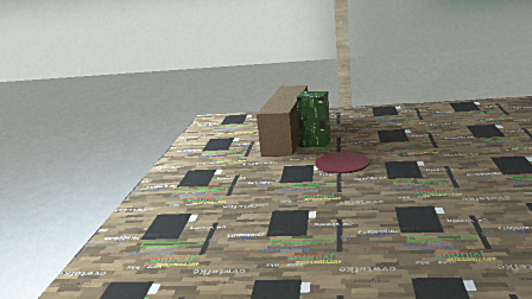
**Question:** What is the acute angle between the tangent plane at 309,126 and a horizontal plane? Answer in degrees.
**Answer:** 90

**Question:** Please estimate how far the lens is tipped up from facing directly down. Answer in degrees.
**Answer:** 70

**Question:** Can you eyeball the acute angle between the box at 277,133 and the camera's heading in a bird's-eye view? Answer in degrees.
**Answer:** 15

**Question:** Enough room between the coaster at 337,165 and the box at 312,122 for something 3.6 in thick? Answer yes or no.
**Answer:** No

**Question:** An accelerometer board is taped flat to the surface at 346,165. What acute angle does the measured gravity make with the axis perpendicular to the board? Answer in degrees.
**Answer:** 1

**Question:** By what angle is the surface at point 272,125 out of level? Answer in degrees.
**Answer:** 90

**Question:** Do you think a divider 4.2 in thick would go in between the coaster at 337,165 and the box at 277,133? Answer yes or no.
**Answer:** No

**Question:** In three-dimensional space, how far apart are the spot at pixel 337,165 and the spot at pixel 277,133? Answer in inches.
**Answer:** 5.4

